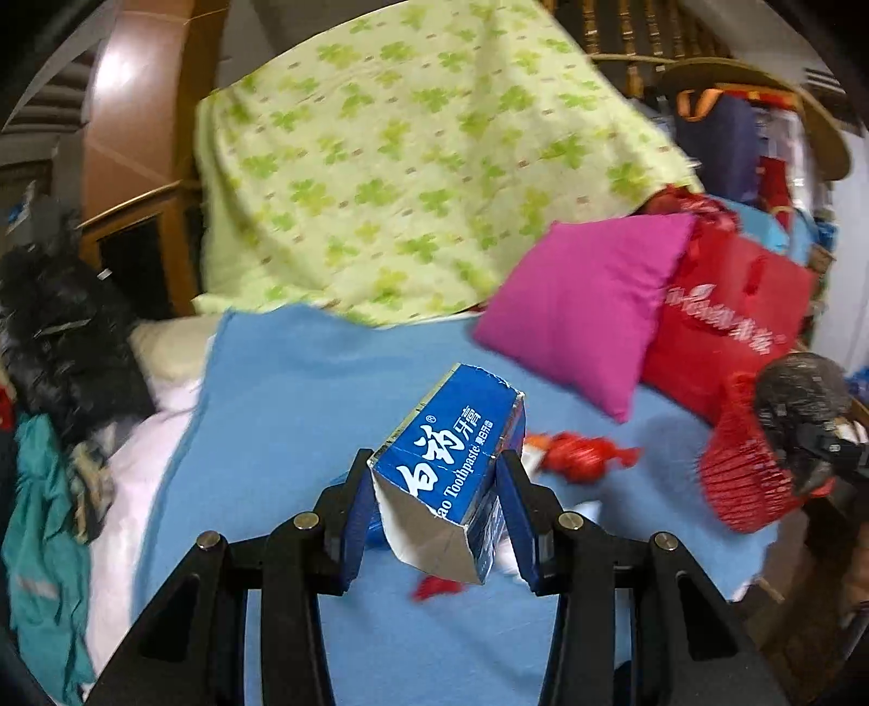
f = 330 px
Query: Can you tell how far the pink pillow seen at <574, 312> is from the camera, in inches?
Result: ~19.5 inches
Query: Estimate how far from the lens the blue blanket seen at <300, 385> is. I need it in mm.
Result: ~549 millimetres
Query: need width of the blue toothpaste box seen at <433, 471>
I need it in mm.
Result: ~43 millimetres
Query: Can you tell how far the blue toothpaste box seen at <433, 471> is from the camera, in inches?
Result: ~4.2 inches
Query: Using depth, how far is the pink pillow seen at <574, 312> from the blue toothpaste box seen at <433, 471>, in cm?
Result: ~46.8 centimetres
